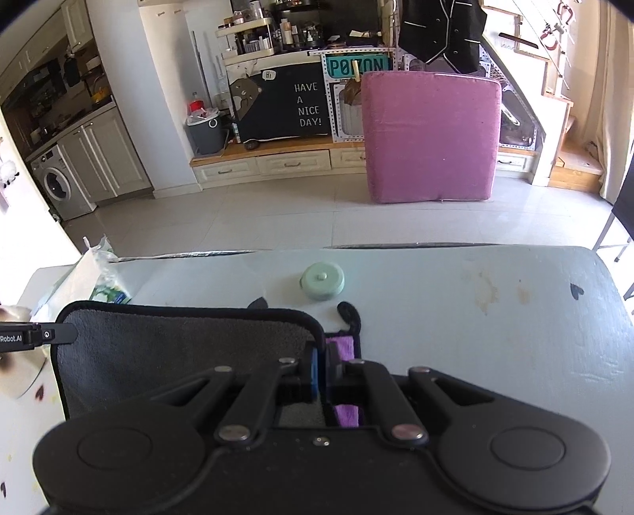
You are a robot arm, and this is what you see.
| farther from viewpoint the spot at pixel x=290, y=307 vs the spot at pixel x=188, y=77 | the spot at pixel x=188, y=77 |
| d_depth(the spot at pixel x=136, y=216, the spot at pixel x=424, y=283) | 1.624 meters |
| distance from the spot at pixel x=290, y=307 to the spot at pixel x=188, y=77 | 2.140 meters |
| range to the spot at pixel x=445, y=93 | 1.163 meters |
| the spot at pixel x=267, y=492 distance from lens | 0.042 meters |
